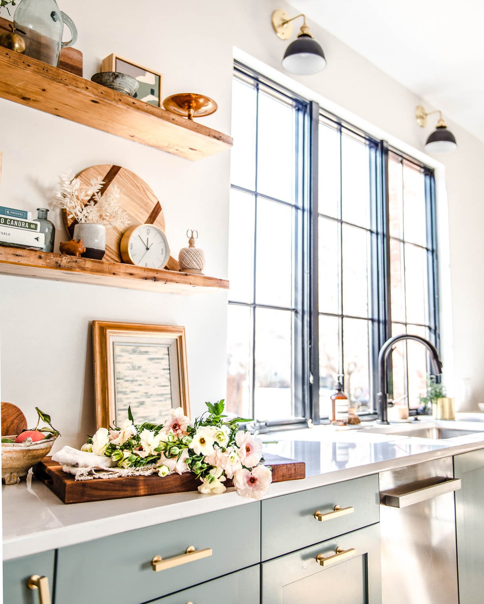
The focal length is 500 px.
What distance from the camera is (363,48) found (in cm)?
284

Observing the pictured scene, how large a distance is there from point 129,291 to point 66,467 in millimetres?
682

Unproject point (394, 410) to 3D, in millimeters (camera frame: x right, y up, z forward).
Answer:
(882, -628, 2887)

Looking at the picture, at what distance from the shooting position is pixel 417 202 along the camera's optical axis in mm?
3482

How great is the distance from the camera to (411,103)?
3.31 meters

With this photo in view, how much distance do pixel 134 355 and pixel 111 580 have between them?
767mm

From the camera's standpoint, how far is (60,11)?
138cm

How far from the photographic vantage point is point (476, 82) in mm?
3234

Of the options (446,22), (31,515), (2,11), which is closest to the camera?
(31,515)

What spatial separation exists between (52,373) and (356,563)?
3.38ft

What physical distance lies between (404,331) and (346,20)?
6.02 ft

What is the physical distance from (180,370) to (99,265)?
1.66ft

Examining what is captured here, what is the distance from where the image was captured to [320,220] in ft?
8.89

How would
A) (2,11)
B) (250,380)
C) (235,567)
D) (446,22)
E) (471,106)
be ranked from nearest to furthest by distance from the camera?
(235,567)
(2,11)
(250,380)
(446,22)
(471,106)

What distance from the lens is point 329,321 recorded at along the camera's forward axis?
2.69m

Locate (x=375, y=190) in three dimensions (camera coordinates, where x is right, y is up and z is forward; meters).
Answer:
(0.83, 0.70, 3.10)

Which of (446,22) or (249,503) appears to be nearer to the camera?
(249,503)

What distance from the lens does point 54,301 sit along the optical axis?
148 cm

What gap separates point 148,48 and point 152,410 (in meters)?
1.27

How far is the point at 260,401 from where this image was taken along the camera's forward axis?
2254 millimetres

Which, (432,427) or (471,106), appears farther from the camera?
(471,106)

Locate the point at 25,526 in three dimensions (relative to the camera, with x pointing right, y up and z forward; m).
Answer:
(-0.38, -0.39, 0.87)

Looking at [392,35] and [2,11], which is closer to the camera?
[2,11]
